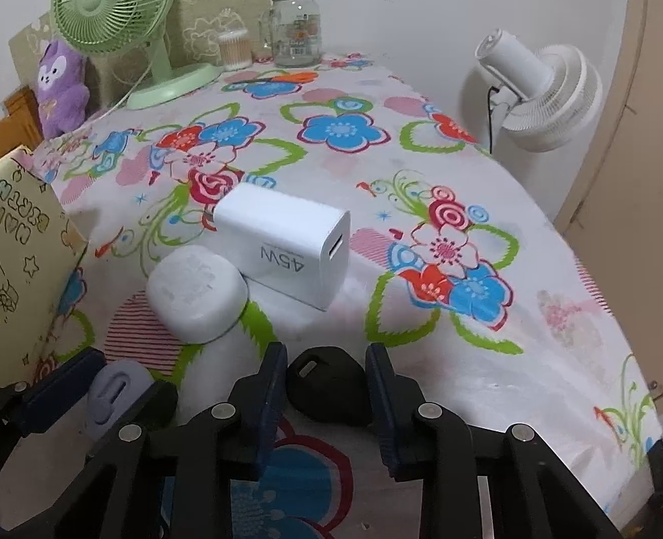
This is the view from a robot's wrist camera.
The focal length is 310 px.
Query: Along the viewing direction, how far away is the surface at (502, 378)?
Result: 4.7 inches.
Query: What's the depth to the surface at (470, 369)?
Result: 4.9 inches.
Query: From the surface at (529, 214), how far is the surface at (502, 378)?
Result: 5.2 inches.
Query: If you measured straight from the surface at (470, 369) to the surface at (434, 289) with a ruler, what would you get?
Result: 1.8 inches.
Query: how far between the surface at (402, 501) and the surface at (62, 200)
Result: 14.9 inches.
